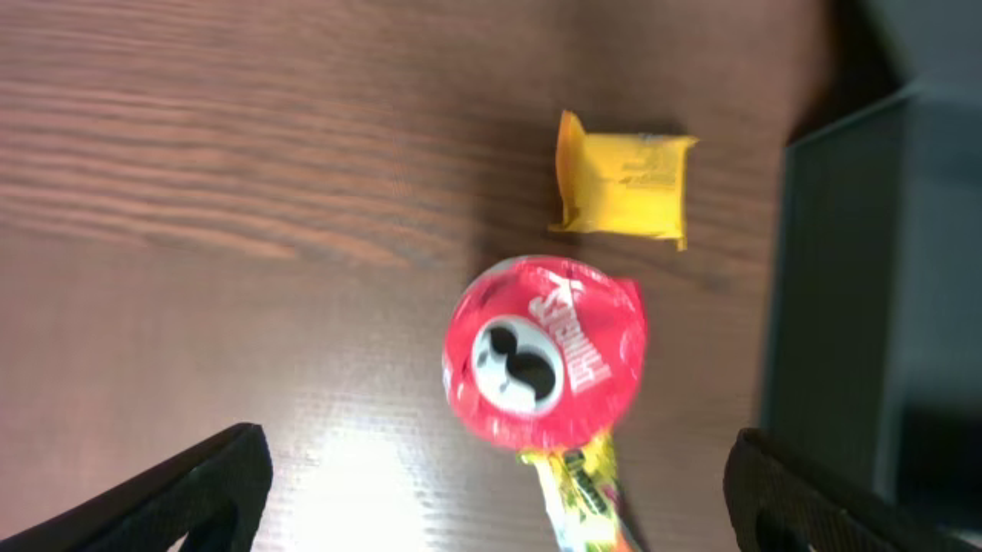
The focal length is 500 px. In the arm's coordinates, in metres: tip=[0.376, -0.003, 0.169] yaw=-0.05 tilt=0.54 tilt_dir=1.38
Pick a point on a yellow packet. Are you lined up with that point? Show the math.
Yellow packet: at (619, 169)
Going straight down, the gripper lands at: (472, 393)
Error right in the image ≈ 0.076 m
Error up in the image ≈ 0.101 m
Image right, in the arm's axes = (cos(yaw), sin(yaw)) = (cos(-0.05), sin(-0.05)) = (0.999, -0.050)
Image up, in the arm's axes = (-sin(yaw), cos(yaw)) = (0.050, 0.999)
Move = error right × image right + error up × image up = 0.076 × (0.999, -0.050) + 0.101 × (0.050, 0.999) = (0.081, 0.097) m
Target = tip + move = (0.376, -0.003) + (0.081, 0.097) = (0.457, 0.094) m
Length of the move = √(0.081² + 0.097²) = 0.126 m
Lined up (within 0.02 m)? 0.126 ≥ 0.02, so no
